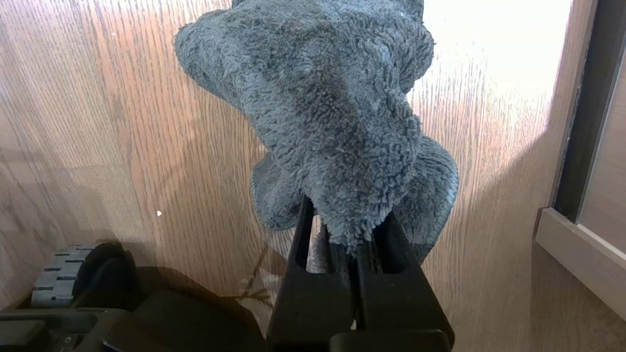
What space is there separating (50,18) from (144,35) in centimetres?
11.3

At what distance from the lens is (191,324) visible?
47.0 cm

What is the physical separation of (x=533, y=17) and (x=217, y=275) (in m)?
0.58

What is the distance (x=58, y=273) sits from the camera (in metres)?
0.41

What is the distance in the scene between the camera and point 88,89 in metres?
0.43

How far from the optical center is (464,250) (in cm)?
54.9

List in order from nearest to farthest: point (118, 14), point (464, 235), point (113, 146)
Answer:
point (118, 14), point (113, 146), point (464, 235)

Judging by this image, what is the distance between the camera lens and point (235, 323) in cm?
52.8

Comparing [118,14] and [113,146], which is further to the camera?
[113,146]

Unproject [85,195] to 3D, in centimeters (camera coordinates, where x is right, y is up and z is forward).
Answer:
(-33.7, -2.9, 49.0)

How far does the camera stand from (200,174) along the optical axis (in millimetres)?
482

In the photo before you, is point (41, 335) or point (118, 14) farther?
point (118, 14)

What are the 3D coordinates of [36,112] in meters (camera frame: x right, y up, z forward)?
(-0.372, 0.085, 0.445)

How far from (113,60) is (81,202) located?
8.67 inches

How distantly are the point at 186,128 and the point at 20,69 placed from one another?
0.22m

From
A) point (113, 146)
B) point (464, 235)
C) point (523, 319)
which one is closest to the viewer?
point (113, 146)

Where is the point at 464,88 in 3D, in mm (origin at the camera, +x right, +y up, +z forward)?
(201, 119, 451)

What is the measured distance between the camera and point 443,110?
462 millimetres

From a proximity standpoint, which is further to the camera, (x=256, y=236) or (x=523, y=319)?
(x=523, y=319)

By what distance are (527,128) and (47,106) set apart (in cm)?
66.2

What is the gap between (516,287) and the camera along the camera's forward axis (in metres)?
0.58

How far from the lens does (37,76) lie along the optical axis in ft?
1.41

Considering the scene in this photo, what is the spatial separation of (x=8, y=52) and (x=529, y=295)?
86.9cm
